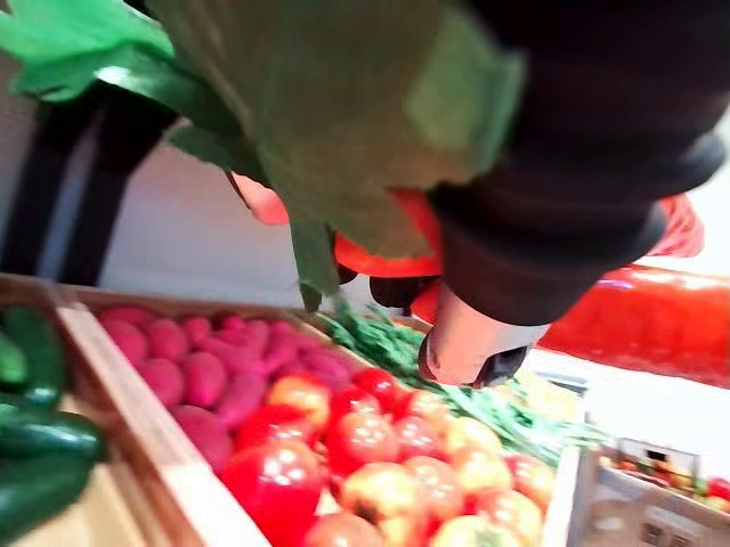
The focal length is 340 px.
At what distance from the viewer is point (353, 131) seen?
0.086 metres

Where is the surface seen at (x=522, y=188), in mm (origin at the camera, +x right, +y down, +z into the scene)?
(33, -21, 77)

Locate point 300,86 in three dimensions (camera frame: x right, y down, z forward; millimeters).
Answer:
(-18, -47, 81)

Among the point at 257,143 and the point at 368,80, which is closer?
the point at 368,80

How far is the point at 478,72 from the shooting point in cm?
6.5

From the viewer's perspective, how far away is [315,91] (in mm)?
81

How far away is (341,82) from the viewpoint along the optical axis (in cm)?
7.8

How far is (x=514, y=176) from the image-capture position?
76mm

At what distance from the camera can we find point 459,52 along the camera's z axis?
0.064 m

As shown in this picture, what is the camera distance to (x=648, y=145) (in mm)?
66

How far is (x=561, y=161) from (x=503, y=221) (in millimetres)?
20

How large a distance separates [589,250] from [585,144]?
0.029 meters

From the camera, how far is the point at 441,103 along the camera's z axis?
7.2 cm

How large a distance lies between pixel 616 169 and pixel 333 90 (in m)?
0.063

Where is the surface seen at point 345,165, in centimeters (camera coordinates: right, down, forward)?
(-0.8, -3.3, 9.5)

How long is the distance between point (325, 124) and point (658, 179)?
0.075 metres

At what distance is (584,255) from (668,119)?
3.4 cm

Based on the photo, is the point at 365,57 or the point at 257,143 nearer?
the point at 365,57

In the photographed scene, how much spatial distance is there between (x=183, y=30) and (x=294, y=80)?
4.5cm

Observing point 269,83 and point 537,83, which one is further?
point 269,83

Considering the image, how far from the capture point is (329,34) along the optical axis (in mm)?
71
